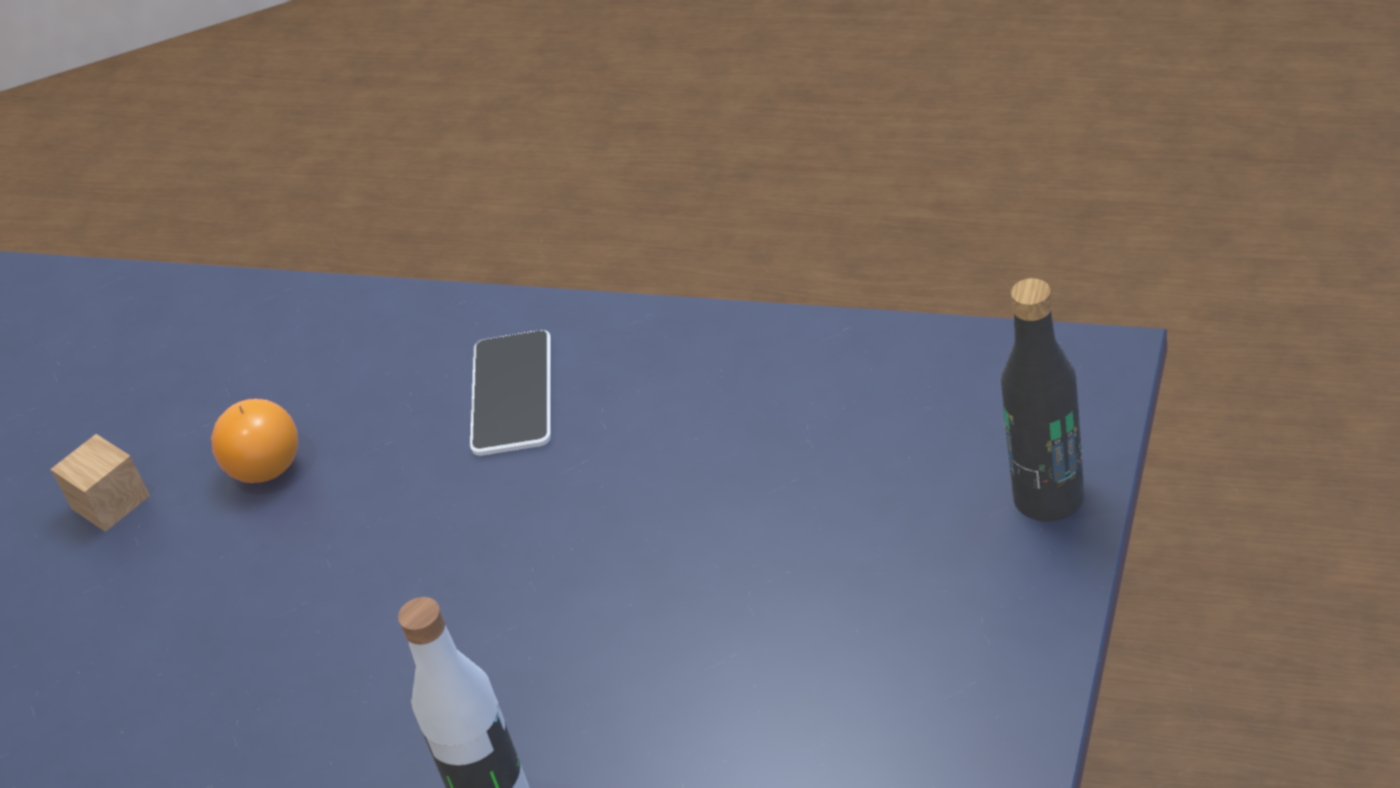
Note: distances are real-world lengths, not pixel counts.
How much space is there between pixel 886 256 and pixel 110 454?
1442 millimetres

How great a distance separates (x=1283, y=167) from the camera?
3156 millimetres

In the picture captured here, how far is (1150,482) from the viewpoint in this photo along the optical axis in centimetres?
276.1

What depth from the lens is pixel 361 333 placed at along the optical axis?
84.62 inches

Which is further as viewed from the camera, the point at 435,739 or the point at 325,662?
the point at 325,662

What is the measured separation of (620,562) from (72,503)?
0.539 m

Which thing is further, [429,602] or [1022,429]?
[1022,429]

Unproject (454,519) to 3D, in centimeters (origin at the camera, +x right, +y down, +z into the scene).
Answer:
(-21.9, 11.2, 194.0)

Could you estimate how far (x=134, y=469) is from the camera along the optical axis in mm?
2005

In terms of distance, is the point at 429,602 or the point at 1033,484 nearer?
the point at 429,602

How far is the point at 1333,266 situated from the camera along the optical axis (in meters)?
2.989

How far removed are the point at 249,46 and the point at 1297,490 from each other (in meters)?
2.069

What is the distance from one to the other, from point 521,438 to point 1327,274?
1.438m

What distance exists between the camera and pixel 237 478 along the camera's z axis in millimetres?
1993

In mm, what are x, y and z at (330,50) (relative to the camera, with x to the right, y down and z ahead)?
(-648, -602, 3816)

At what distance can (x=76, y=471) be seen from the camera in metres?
1.992

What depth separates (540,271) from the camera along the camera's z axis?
3.275 meters
